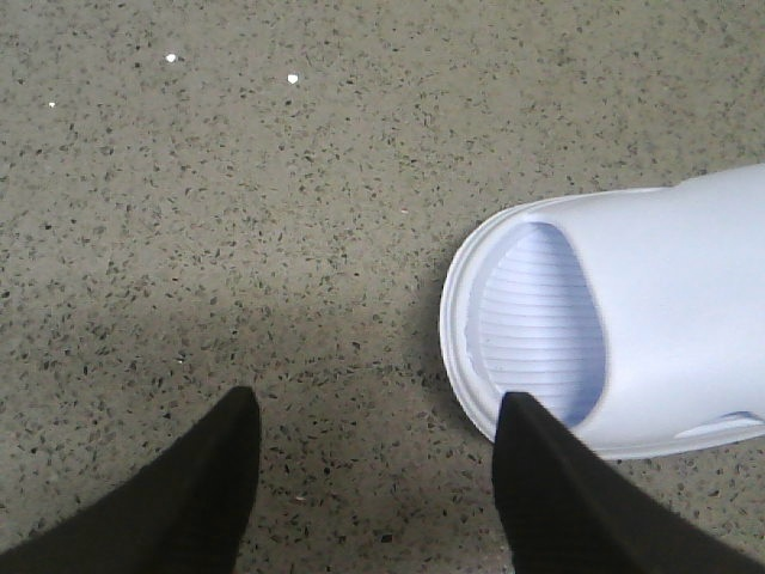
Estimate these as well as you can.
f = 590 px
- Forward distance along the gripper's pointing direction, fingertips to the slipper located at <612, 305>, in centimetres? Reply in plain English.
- The axial distance from the jaws to the slipper located at <612, 305> is 7.4 centimetres.
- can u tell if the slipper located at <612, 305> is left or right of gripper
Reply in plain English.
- The slipper located at <612, 305> lies to the gripper's right.
